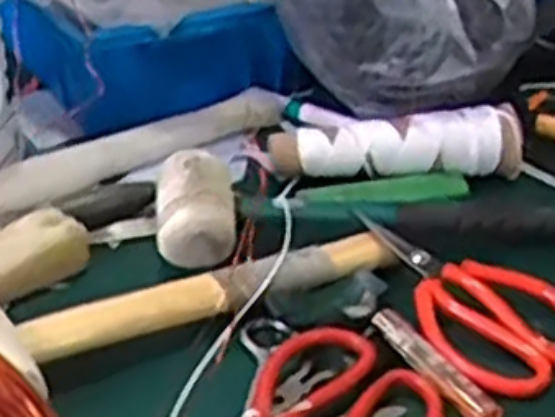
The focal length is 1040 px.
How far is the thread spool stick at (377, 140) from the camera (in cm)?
73.3
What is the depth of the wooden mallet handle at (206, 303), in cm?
59.2
